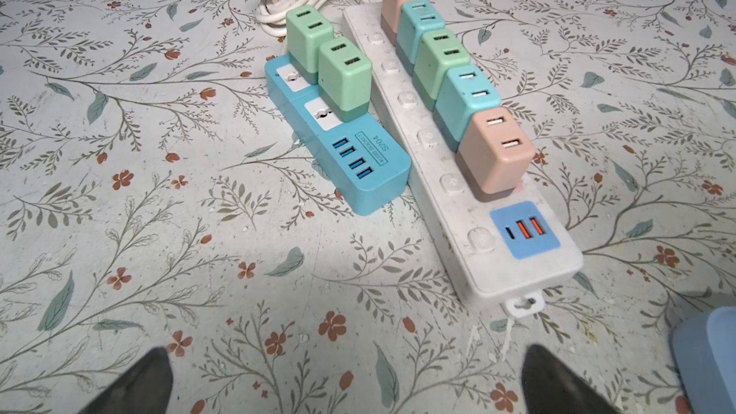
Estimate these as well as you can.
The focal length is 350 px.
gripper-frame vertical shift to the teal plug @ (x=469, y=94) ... Up 21 millimetres
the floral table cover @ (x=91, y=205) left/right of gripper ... Left
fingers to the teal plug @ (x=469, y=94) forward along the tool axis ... 171 millimetres
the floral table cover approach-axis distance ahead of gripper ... 166 millimetres
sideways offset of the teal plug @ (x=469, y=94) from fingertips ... Right 86 millimetres
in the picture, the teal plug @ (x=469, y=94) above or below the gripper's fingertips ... Above
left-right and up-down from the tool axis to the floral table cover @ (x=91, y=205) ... Left 189 millimetres, down 57 millimetres
